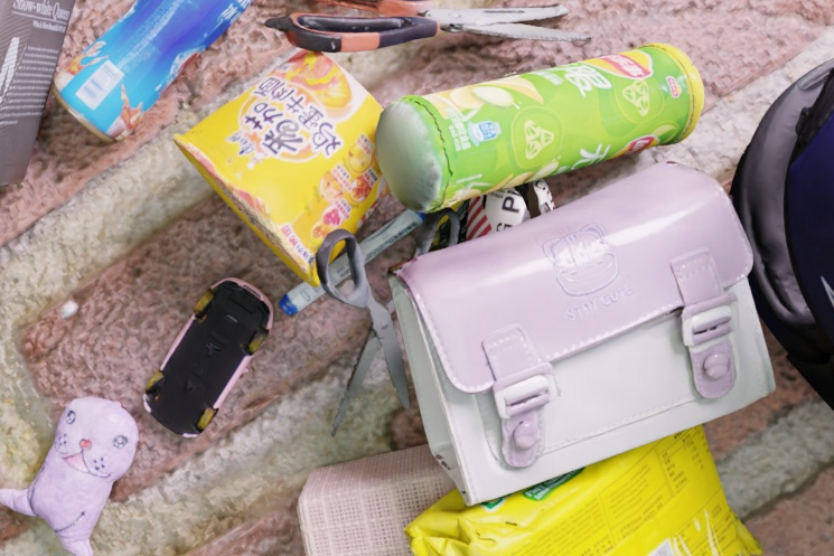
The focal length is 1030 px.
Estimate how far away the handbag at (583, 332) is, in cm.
60.9
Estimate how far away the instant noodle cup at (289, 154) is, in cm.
68.6
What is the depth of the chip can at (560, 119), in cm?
65.3
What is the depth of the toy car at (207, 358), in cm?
72.9
